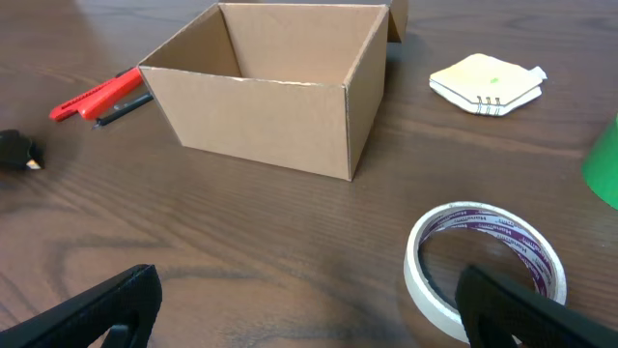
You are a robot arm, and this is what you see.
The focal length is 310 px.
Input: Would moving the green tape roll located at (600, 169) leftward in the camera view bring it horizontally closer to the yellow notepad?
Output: Yes
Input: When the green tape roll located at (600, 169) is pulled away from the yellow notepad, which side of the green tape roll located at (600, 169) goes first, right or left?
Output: Right
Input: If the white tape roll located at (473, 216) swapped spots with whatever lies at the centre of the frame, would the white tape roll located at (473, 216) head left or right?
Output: Left
